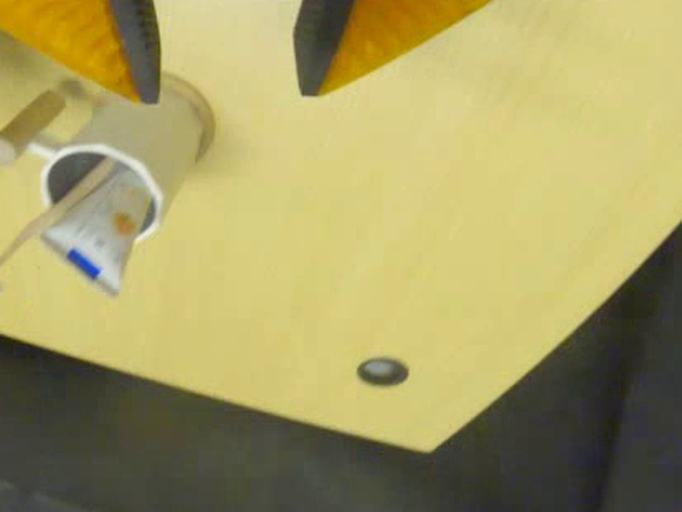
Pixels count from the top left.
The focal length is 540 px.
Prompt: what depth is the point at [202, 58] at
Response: 33.9 cm

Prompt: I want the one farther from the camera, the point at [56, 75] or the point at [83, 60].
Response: The point at [56, 75]

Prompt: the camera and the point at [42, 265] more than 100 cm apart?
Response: Nope

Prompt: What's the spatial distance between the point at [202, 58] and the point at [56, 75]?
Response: 12.5 cm

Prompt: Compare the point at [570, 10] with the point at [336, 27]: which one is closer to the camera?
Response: The point at [336, 27]

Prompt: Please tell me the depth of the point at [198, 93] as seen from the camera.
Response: 35.4 cm

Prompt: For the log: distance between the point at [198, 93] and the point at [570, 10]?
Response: 26.4 cm

